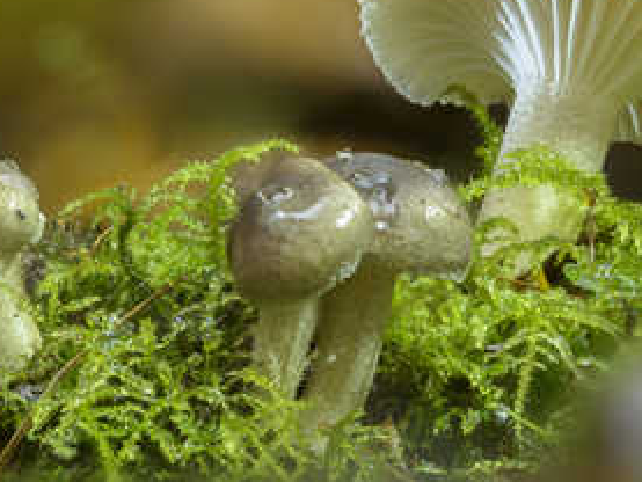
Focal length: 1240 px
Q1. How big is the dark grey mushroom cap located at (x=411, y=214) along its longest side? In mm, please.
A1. 15 mm.

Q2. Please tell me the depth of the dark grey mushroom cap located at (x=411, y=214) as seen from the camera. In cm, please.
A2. 11.4 cm.

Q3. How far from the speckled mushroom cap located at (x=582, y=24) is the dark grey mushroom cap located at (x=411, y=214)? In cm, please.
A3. 5.7 cm.

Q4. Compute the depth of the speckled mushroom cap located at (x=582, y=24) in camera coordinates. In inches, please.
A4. 6.3 in.

